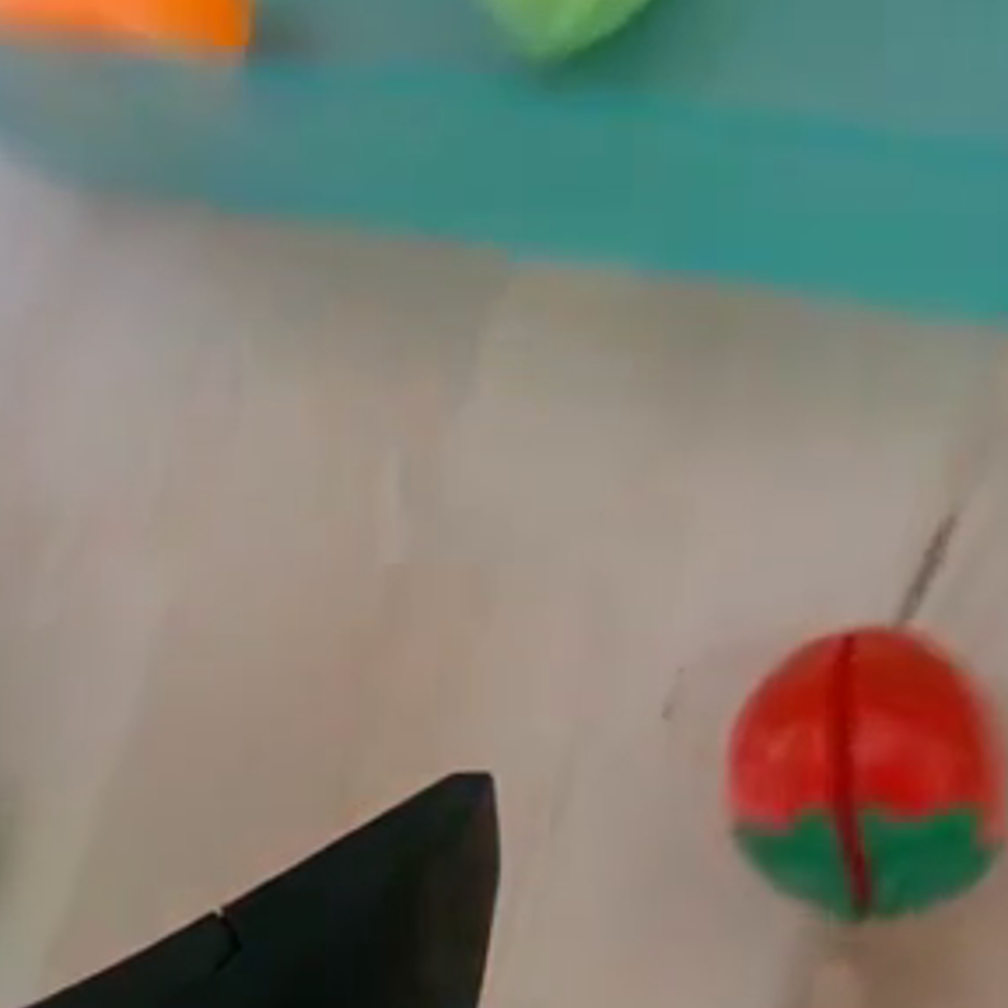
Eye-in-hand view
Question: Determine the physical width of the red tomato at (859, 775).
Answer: 3.9 cm

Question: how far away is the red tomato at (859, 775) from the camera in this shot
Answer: About 15.4 cm from the camera.

